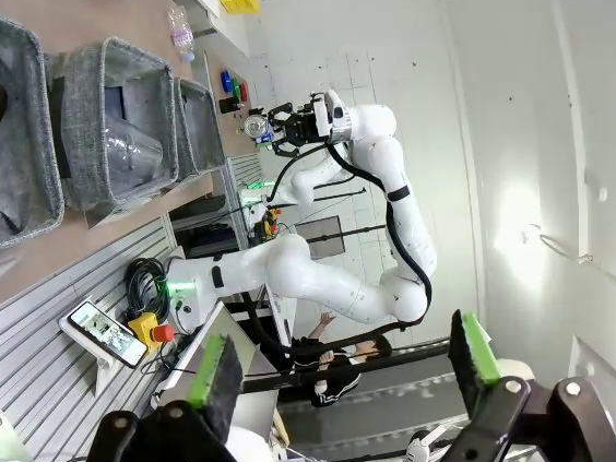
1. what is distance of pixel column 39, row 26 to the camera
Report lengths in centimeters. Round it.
40
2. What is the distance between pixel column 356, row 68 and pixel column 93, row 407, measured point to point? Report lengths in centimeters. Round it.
377
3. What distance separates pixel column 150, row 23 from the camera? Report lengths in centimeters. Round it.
78
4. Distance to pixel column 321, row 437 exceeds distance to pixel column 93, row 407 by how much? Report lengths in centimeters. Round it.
271
